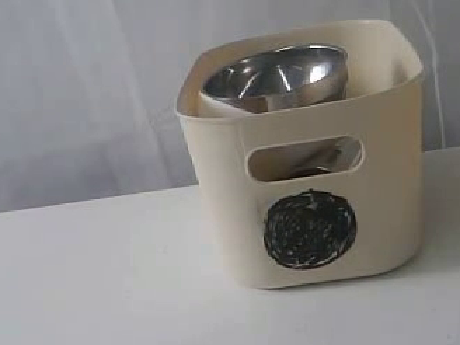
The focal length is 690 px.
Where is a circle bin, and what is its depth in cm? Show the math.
Location: (299, 230)
Edge pixels: (199, 177), (419, 136)
Size in the image = √((419 − 199)² + (177 − 136)²) = 224 px
Real size ≈ 15.5 cm
Distance from the camera = focal length × real size ÷ size in the image = 690 × 15.5 ÷ 224 = 47.7 cm
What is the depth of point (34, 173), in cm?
83.3
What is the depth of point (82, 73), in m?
0.769
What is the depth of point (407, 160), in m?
0.472
